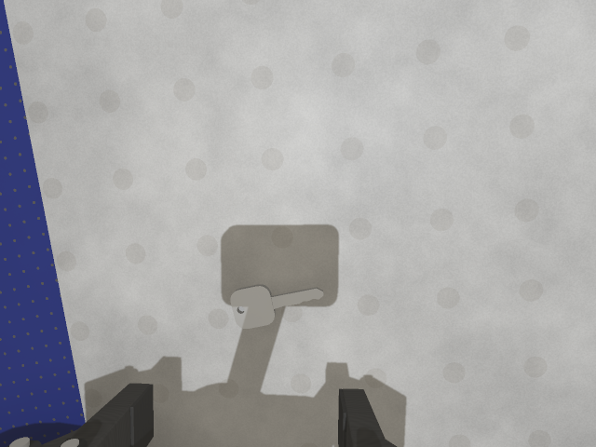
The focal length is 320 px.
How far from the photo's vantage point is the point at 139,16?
163 millimetres

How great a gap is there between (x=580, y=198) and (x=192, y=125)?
19.6 centimetres

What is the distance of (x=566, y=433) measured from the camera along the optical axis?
0.553ft

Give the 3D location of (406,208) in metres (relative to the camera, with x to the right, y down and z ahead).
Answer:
(0.055, -0.008, 0.163)

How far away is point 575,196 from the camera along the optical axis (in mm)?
156

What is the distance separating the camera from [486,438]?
0.17 m

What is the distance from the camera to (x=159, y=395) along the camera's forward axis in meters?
0.18

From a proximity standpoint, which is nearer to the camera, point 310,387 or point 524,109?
point 524,109

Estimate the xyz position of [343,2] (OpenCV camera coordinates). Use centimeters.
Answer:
(2.2, -10.6, 15.5)

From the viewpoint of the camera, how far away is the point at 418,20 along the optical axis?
0.15m

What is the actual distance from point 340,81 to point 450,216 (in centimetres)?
8.7

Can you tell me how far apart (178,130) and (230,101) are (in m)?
0.03

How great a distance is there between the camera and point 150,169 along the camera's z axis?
171 millimetres

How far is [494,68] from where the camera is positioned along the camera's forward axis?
0.15 metres

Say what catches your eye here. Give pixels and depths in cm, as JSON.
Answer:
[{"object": "key", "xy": [265, 304], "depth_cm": 17.0}]

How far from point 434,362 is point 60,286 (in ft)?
0.69
